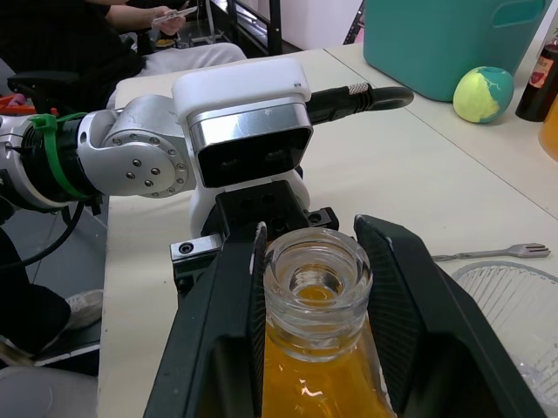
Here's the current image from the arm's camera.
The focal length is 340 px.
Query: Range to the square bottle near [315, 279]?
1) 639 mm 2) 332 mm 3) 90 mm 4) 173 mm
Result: 3) 90 mm
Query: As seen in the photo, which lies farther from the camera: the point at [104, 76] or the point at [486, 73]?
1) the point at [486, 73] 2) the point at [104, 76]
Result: 2) the point at [104, 76]
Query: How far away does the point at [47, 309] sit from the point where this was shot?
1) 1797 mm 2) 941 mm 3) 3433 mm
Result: 2) 941 mm
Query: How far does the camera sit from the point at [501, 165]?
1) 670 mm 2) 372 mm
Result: 2) 372 mm
